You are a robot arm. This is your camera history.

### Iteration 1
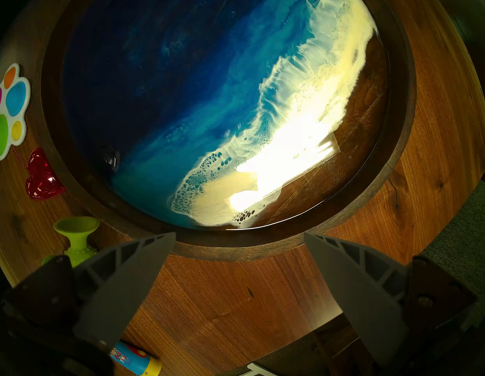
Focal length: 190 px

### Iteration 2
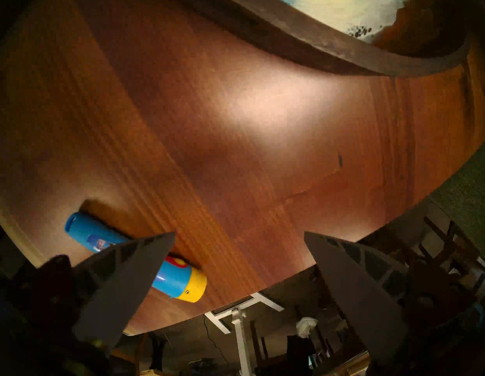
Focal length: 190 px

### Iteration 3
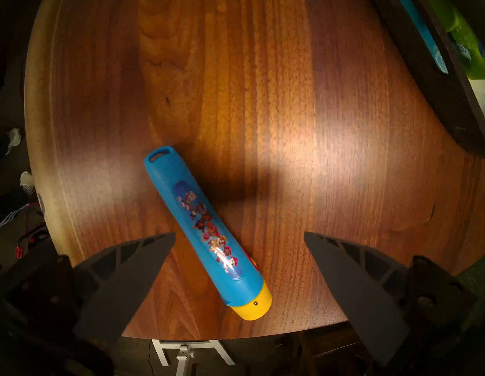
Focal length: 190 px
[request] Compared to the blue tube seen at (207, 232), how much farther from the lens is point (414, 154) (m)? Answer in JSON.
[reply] {"answer_m": 0.020}
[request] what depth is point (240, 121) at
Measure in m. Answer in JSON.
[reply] {"answer_m": 0.139}
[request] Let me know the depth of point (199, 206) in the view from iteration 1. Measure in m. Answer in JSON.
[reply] {"answer_m": 0.209}
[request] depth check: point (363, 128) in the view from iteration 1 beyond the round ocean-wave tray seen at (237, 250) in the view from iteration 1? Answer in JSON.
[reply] {"answer": true}
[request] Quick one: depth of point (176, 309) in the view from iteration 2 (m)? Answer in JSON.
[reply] {"answer_m": 0.256}
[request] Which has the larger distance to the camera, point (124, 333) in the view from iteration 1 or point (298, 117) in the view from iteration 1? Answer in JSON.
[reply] {"answer": "point (124, 333) in the view from iteration 1"}
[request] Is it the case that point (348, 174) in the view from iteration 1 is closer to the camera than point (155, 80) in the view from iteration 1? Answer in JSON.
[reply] {"answer": false}
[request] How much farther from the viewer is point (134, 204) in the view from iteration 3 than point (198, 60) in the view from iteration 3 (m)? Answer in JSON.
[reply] {"answer_m": 0.028}
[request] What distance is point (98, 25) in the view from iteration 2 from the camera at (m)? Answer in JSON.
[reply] {"answer_m": 0.105}
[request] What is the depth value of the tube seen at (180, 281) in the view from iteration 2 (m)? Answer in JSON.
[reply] {"answer_m": 0.184}
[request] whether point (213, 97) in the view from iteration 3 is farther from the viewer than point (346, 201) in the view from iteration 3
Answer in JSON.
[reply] {"answer": false}
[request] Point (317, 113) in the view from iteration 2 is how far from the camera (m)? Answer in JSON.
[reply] {"answer_m": 0.162}
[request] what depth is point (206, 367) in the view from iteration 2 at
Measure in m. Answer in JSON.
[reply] {"answer_m": 2.025}
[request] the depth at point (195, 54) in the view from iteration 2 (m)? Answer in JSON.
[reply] {"answer_m": 0.129}
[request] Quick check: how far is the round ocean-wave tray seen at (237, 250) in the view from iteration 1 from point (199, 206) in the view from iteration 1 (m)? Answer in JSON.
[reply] {"answer_m": 0.064}
